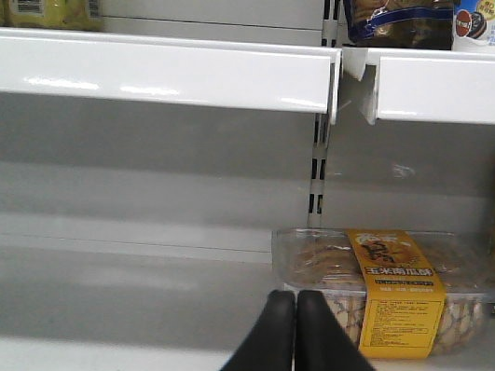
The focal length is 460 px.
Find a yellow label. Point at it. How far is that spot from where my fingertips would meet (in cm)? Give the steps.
Where the fingertips would meet: at (297, 323), depth ≈ 12.0 cm
Yellow label: at (405, 289), depth ≈ 42.4 cm
Ahead = object depth − fingertip depth = 42.4 − 12.0 = 30.4 cm
Right of the fingertips ≈ 10.0 cm
Down from the fingertips ≈ 4.4 cm
Straight-line distance = √(ahead² + right² + down²) = √(30.4² + 10.0² + 4.4²) = 32.3 cm
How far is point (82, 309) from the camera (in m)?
0.53
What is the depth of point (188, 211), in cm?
64.0
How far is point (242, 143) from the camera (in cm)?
60.6
